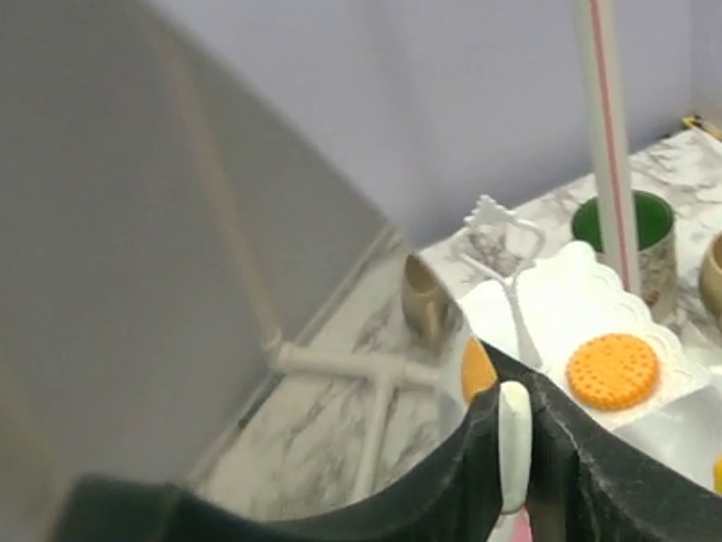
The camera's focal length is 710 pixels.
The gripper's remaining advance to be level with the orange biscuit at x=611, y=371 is thirteen centimetres.
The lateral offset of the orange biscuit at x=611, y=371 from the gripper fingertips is ten centimetres to the right.
